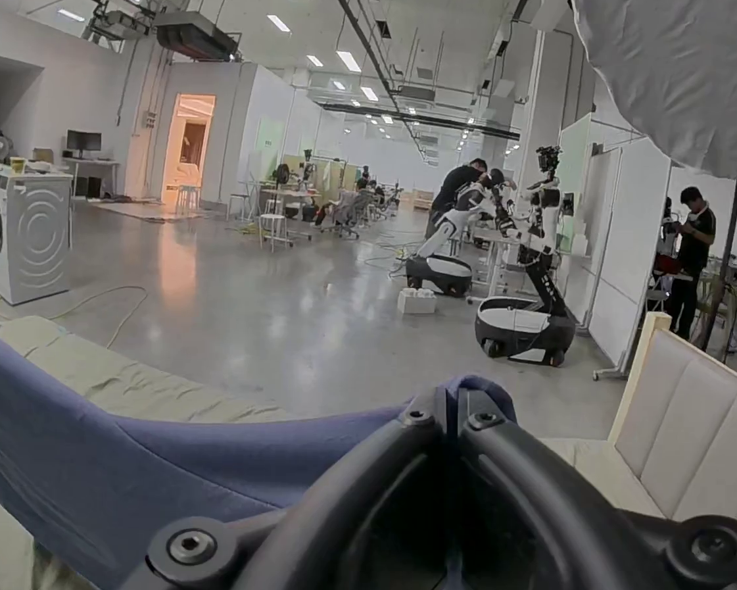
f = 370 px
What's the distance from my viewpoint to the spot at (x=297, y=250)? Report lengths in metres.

5.106 metres

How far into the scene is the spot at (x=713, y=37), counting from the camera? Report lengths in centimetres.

39.7 centimetres

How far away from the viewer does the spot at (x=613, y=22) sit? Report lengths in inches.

22.0 inches

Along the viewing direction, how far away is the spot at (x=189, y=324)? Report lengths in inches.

97.8 inches

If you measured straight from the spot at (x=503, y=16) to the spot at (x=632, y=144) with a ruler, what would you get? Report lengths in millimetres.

4533 millimetres

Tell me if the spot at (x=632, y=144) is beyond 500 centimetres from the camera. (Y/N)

N

